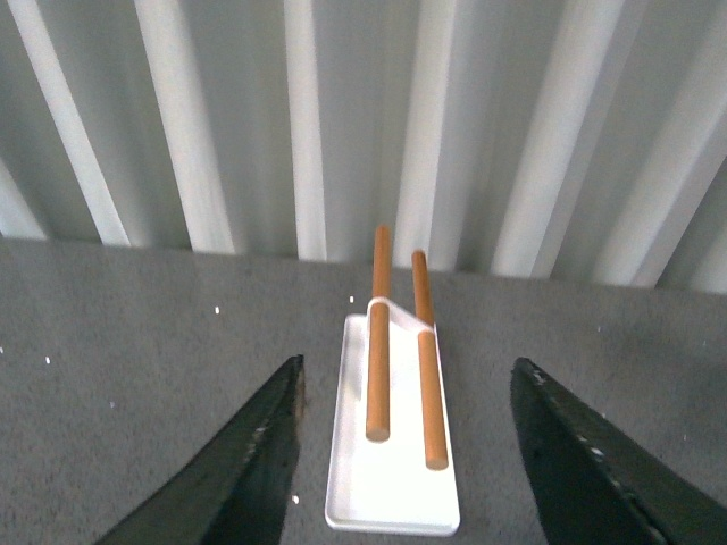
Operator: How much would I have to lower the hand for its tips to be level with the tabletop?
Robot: Around 29.3 cm
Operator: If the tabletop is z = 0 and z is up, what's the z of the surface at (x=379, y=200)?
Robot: Around 9.8 cm
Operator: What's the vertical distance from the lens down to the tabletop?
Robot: Around 36.9 cm
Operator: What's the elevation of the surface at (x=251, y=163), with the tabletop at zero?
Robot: Around 14.0 cm
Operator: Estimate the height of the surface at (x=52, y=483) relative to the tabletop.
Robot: Around 0.0 cm
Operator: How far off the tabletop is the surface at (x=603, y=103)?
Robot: Around 24.9 cm
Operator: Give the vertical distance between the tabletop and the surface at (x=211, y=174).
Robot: Around 13.4 cm
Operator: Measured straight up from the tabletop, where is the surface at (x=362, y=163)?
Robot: Around 15.2 cm
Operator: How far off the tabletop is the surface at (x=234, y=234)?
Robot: Around 4.2 cm
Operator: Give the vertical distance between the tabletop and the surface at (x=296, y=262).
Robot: Around 0.0 cm
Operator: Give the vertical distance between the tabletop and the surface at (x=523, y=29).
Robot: Around 31.6 cm
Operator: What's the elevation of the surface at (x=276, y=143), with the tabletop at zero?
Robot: Around 17.1 cm
